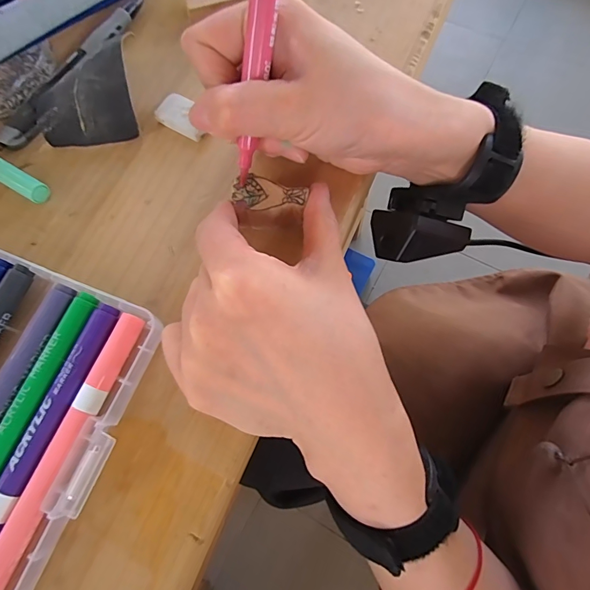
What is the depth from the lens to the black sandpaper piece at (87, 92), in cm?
23.1
